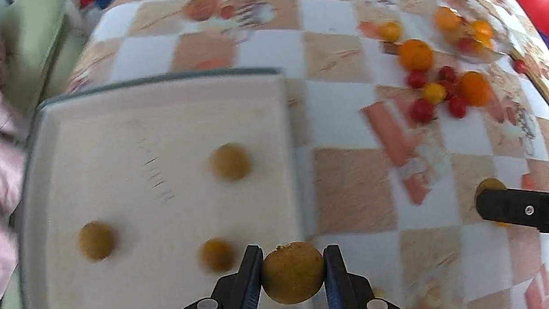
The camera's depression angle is 67 degrees.
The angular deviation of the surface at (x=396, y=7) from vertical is 90 degrees.
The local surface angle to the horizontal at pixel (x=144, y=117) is 3 degrees.
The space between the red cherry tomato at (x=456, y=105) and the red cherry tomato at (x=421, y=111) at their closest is 2.8 cm.
